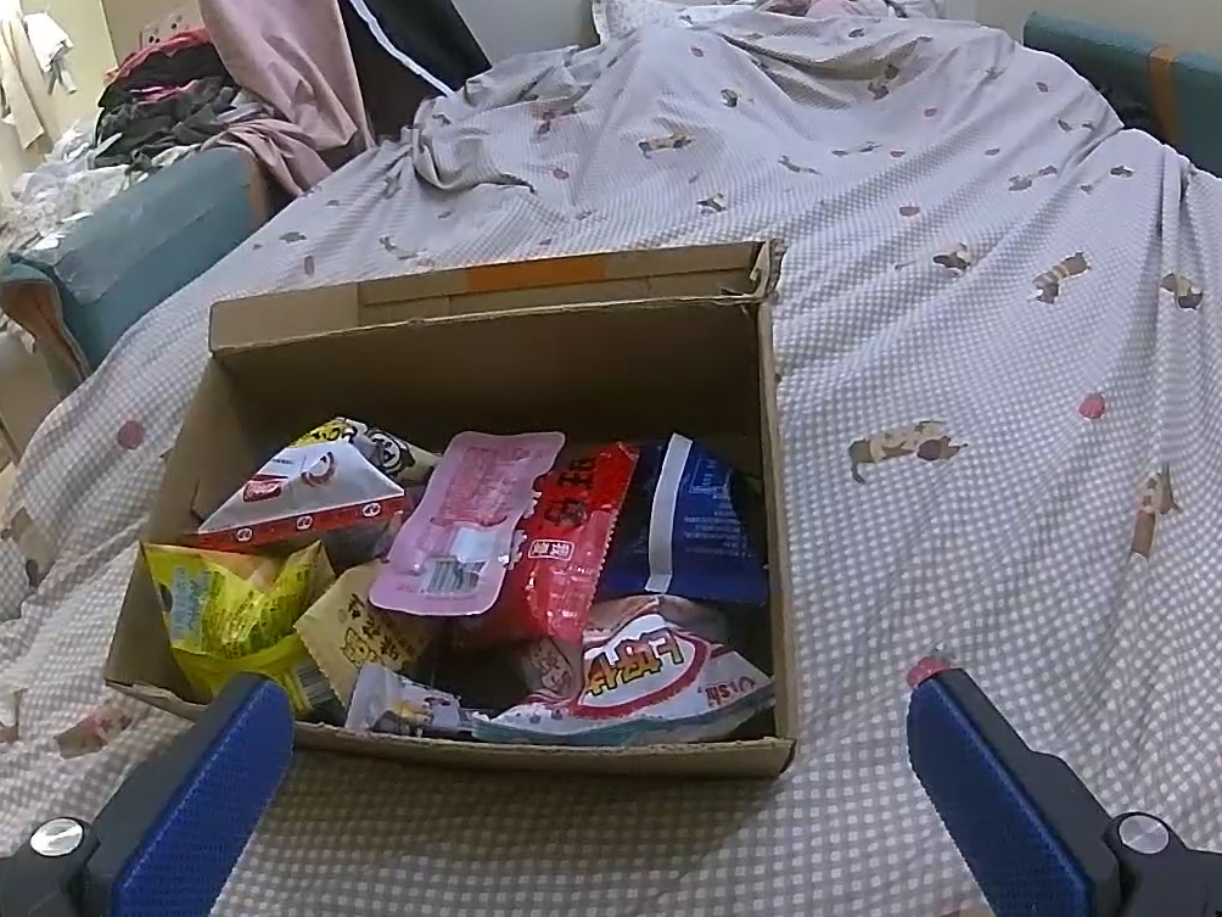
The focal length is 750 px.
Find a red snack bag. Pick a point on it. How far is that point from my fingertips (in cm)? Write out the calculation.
Where the fingertips would meet: pixel (605, 670), depth ≈ 12.9 cm
Red snack bag: pixel (565, 536), depth ≈ 30.4 cm
Ahead = object depth - fingertip depth = 30.4 - 12.9 = 17.5 cm
Right of the fingertips ≈ -1.5 cm
Down from the fingertips ≈ -0.7 cm
Total distance = sqrt(ahead^2 + right^2 + down^2) = sqrt(17.5^2 + (-1.5)^2 + (-0.7)^2) = 17.6 cm
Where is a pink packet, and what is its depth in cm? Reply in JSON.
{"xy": [449, 558], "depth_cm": 30.5}
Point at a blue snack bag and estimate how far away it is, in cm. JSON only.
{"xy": [687, 541], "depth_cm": 30.1}
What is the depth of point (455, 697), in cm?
30.3
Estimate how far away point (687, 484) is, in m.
0.310
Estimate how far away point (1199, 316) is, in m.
0.403
